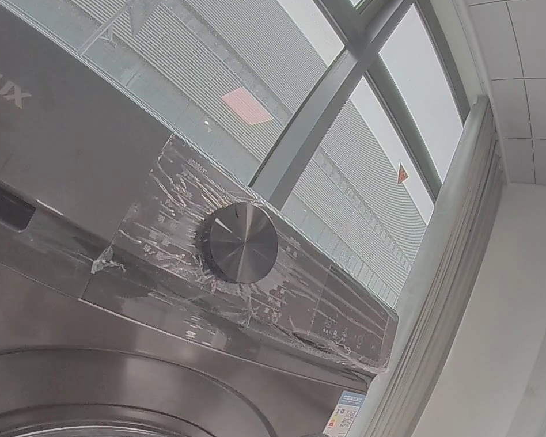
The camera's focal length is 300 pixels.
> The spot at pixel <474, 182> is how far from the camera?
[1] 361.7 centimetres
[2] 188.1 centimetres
2
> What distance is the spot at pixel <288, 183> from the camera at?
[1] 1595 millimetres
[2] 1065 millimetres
2
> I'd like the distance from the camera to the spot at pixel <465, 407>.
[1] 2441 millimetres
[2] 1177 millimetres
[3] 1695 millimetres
3
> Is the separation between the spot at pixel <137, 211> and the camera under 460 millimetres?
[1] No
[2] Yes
2
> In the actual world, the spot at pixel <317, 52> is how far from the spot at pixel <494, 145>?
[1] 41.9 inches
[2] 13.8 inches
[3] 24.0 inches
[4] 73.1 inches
4
